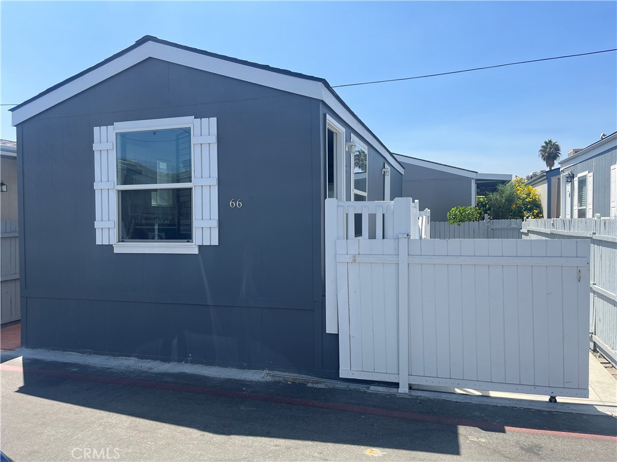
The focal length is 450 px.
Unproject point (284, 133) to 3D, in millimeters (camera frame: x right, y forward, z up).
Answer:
(-280, 5117, 1115)

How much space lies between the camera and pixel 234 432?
3.74 m

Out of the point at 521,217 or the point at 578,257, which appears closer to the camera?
the point at 578,257

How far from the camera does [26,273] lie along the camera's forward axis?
6.25 meters

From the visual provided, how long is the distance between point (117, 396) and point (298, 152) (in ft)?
10.5

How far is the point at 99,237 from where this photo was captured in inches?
230

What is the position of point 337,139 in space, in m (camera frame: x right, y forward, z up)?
(0.40, 6.22, 1.27)

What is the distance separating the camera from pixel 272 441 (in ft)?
11.8

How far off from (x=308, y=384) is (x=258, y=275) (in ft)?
4.39

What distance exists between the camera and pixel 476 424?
384cm

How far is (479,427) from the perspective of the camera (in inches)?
149

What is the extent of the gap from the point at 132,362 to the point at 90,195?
226 centimetres

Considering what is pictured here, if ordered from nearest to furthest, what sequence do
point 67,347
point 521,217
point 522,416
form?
point 522,416 < point 67,347 < point 521,217

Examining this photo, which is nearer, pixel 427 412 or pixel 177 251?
pixel 427 412

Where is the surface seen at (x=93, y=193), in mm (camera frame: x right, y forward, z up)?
(-2848, 5902, 498)

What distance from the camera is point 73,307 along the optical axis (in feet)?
19.8

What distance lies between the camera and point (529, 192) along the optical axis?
1889 centimetres

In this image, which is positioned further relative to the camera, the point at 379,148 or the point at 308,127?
the point at 379,148

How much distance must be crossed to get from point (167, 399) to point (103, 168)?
312cm

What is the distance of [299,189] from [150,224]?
2.08 m

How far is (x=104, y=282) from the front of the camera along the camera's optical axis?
586cm

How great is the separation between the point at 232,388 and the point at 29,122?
4.70 m

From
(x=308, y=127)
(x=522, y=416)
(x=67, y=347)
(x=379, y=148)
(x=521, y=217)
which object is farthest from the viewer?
(x=521, y=217)
